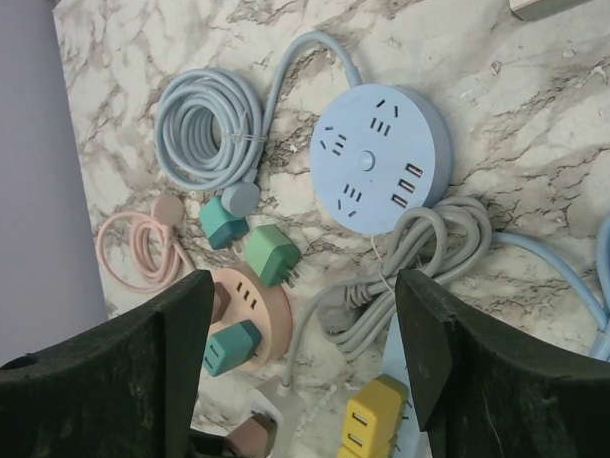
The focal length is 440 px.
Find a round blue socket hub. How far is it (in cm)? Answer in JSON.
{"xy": [382, 154], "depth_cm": 30.5}
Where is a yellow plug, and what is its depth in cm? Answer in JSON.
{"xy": [376, 406], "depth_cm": 29.5}
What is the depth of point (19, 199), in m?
0.66
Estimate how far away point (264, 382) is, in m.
0.44
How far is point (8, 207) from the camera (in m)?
0.65
